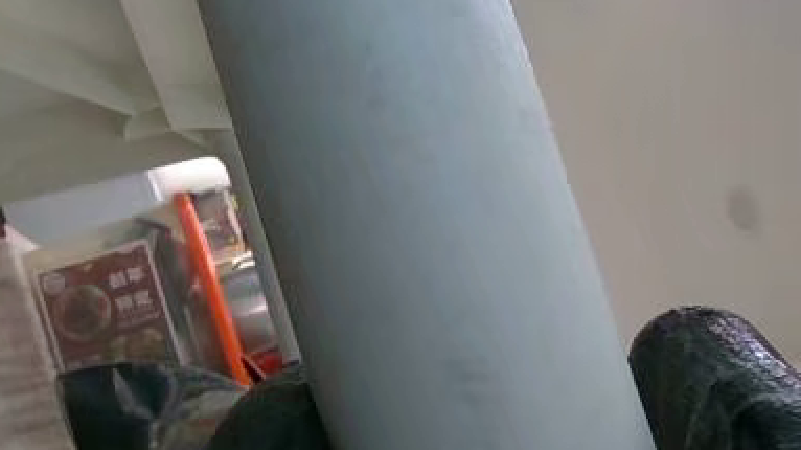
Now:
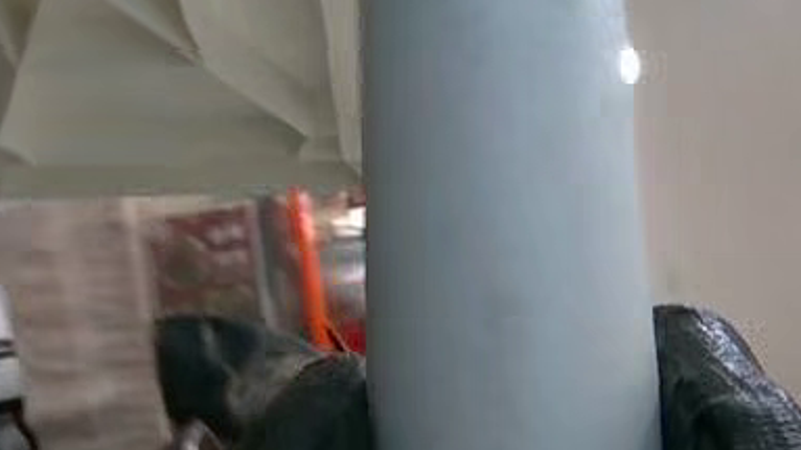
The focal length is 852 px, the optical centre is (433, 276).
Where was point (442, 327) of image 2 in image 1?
moved
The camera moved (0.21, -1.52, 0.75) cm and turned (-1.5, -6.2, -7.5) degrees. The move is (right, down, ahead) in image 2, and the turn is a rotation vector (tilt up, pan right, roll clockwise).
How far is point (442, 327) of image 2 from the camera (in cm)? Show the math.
Same point in image 1: it moved, so can't triangulate
Depth ≈ 7.5 cm
